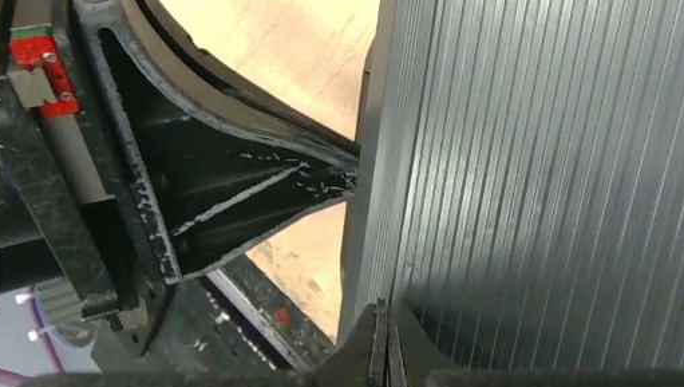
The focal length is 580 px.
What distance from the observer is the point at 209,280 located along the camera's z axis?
36.6cm

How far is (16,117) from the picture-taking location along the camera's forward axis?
5.21 inches

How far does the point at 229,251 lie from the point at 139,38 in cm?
8.7

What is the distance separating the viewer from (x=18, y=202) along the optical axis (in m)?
0.158

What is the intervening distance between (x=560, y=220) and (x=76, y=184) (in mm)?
119

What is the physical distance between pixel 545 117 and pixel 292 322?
228 millimetres

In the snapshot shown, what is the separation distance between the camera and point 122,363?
42.0 centimetres

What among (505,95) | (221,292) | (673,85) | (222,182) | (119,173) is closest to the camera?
(673,85)

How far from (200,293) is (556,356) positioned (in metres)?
0.268

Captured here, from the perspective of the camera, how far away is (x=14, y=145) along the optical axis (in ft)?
0.448

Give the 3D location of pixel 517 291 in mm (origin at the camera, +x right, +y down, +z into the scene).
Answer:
(41, 23, 135)

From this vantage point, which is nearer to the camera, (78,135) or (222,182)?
(78,135)

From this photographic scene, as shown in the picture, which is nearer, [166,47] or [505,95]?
[505,95]

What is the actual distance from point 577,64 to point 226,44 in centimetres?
23.4

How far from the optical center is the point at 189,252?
20.0 cm

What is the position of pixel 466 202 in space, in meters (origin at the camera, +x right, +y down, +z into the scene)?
(0.031, 0.002, 0.140)

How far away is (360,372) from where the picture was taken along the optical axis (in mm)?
93

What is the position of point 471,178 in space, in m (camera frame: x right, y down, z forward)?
(0.032, -0.004, 0.138)

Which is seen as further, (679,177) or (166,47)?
(166,47)

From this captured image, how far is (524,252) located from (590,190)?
0.84 inches

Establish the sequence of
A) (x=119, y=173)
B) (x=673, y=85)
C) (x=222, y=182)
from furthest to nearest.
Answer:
(x=222, y=182) > (x=119, y=173) > (x=673, y=85)

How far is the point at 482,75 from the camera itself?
13.3cm

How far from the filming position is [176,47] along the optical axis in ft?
0.581
